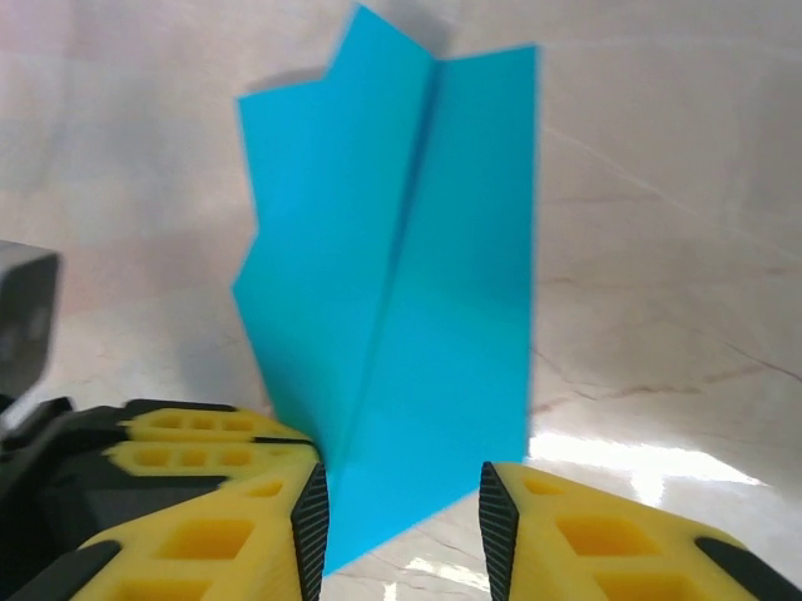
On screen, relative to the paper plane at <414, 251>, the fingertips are lower.
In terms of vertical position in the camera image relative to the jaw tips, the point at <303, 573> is further down.
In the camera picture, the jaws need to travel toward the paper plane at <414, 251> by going up.
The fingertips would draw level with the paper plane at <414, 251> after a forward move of 0.05 m.
